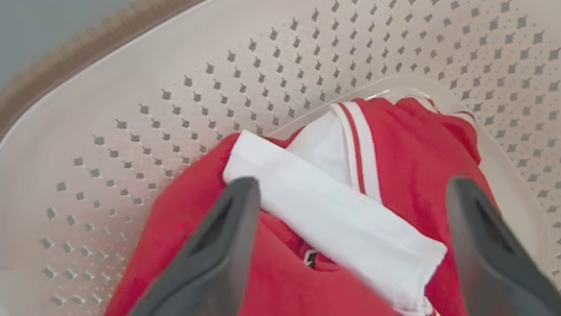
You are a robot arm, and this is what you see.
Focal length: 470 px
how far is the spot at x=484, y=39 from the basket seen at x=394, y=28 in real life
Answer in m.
0.049 m

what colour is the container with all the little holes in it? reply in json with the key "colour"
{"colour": "white"}

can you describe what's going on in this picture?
the camera is looking down into a pale basket with small holes all over its sides. there's some red and white fabric bunched up at the bottom, probably clothing. two blurry dark gripper fingers show at the lower part of the view.

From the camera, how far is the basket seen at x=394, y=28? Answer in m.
0.251 m

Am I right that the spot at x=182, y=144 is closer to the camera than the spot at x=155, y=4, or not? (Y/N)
N

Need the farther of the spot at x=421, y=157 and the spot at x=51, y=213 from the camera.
The spot at x=421, y=157

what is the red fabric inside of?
a basket with holes in it

